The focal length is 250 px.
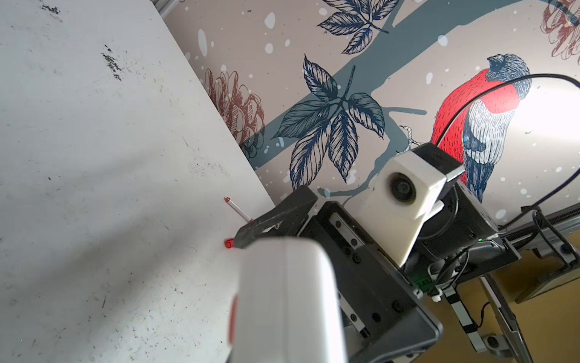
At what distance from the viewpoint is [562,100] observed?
592 millimetres

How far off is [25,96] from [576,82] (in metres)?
0.955

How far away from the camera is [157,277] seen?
0.303 meters

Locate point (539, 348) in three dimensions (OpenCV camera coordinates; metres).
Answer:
(0.740, 0.465, 0.783)

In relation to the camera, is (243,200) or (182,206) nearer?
(182,206)

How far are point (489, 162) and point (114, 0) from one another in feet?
2.997

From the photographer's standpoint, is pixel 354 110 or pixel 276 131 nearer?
pixel 354 110

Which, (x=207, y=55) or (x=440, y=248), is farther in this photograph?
(x=207, y=55)

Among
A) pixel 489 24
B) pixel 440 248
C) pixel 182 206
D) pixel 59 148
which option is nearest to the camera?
pixel 440 248

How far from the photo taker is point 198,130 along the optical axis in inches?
21.62

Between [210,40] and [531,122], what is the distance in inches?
32.42

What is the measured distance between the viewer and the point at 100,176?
299 mm

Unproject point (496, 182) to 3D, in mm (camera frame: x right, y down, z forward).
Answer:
(522, 4, 668)

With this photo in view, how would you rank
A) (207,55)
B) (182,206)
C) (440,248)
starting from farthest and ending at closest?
(207,55) > (182,206) > (440,248)

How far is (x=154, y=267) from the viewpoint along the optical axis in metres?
0.306

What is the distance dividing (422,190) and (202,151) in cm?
45.9

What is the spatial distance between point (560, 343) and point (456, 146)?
0.649 metres

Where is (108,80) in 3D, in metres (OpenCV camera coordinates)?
(-0.284, -0.147, 0.387)

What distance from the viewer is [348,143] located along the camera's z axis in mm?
702

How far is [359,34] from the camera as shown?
2.068ft

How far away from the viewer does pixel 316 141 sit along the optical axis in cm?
71.9

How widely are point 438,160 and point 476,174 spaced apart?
62.5 centimetres

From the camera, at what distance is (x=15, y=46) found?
281mm
